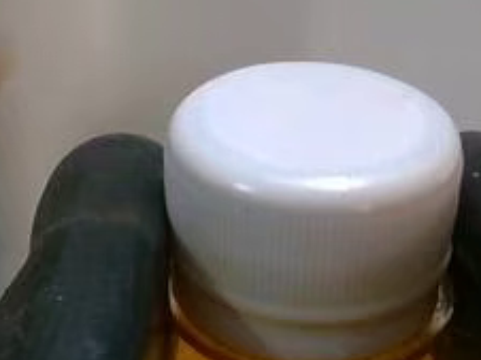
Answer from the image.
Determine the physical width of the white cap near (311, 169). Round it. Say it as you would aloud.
three centimetres
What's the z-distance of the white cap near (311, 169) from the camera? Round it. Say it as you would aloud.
seven centimetres
